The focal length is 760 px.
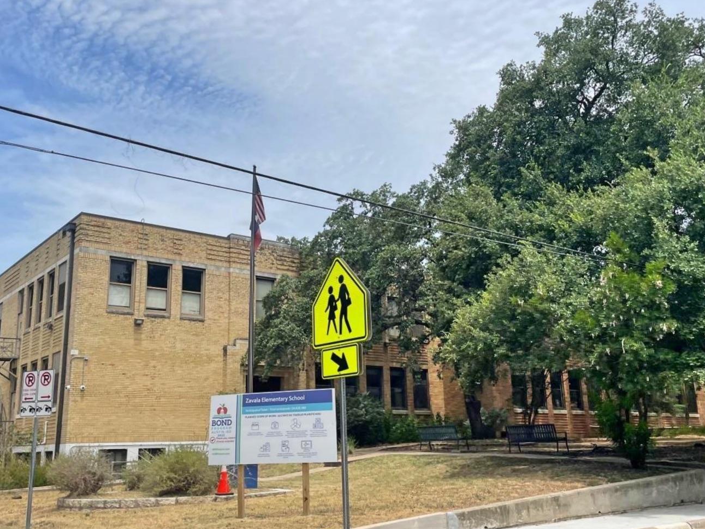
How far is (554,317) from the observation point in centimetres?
1734

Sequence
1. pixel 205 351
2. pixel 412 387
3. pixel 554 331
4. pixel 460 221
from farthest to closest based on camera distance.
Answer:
pixel 412 387 > pixel 205 351 > pixel 460 221 > pixel 554 331

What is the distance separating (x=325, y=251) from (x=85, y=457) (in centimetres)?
1478

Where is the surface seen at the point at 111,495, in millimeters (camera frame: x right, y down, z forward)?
(-5652, 5415, 17531)

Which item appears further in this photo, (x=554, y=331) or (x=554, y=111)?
(x=554, y=111)

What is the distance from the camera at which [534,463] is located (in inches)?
759

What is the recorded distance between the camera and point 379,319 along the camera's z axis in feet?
94.7

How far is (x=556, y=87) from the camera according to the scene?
26.3 m

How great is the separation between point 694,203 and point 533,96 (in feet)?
35.3

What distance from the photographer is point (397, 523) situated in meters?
11.9

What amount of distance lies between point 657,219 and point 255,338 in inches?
654

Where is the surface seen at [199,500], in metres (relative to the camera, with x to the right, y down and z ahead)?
(-3.36, 5.18, 16.48)

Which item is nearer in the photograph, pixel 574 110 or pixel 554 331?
pixel 554 331

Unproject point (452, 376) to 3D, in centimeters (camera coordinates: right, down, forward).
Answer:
(414, 464, 3140)

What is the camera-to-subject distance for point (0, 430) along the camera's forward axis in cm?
2815

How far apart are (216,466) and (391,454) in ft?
26.4

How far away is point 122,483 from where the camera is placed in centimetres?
2068

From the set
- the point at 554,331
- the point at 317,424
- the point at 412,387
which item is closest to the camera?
the point at 317,424

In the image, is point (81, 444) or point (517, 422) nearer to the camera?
point (81, 444)

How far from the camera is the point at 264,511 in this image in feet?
47.6

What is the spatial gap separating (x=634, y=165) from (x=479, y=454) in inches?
379

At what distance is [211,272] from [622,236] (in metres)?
16.7

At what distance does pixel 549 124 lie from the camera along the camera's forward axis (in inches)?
1036
